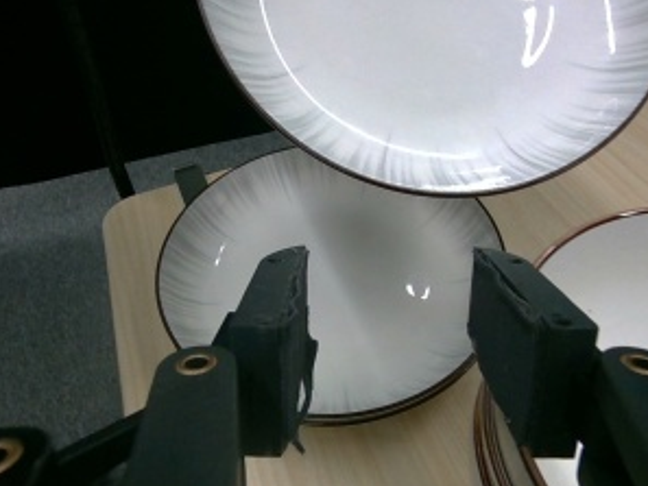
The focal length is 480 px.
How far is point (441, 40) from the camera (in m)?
0.20
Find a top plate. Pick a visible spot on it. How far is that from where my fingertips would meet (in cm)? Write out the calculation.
Where the fingertips would meet: at (385, 279), depth ≈ 11.2 cm
Top plate: at (446, 94), depth ≈ 19.3 cm
Ahead = object depth - fingertip depth = 19.3 - 11.2 = 8.1 cm
Right of the fingertips ≈ 3.1 cm
Down from the fingertips ≈ -7.1 cm
Distance = √(ahead² + right² + down²) = √(8.1² + 3.1² + (-7.1)²) = 11.2 cm
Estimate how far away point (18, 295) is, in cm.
105.3
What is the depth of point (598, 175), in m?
0.35
